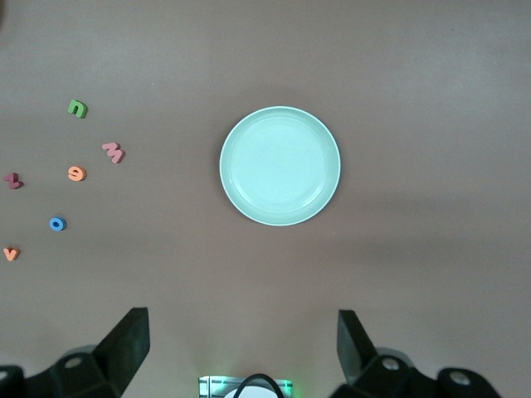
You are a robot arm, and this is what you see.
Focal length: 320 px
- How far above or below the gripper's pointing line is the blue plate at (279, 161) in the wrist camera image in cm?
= up 8.1
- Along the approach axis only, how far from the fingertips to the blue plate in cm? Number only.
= 39.3
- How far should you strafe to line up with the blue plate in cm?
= right 3.4
